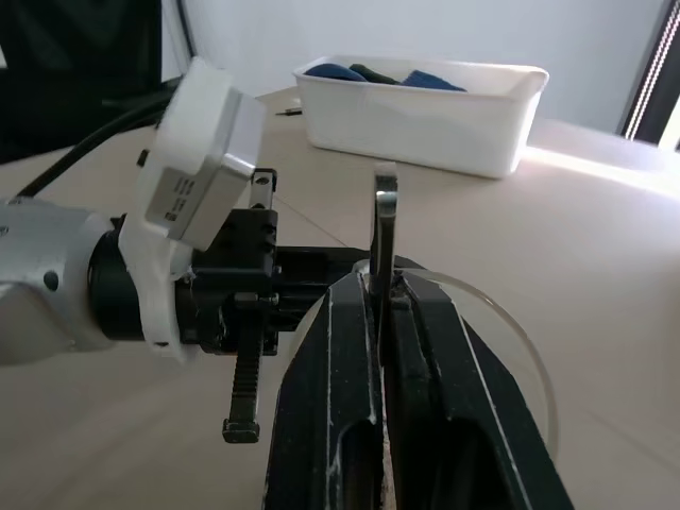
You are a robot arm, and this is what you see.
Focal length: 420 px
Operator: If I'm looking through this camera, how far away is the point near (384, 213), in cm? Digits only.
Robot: 7.1
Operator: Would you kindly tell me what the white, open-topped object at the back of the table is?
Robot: It is a white plastic bin.
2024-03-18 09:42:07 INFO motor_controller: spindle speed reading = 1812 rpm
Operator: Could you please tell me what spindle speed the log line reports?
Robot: The reported spindle speed is 1812 rpm.
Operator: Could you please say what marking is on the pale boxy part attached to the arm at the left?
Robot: A grey label with small print
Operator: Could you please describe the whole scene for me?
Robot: Black gripper jaws in the foreground hold a shiny metal piece upright over a pale tabletop, with a curved, see-through rim visible behind them. A second robot arm in white, grey and black reaches in from the left. Farther back, a white container holds some dark and blue items, and bright light falls across the right side of the table.
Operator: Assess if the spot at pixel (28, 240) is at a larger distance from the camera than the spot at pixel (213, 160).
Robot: yes
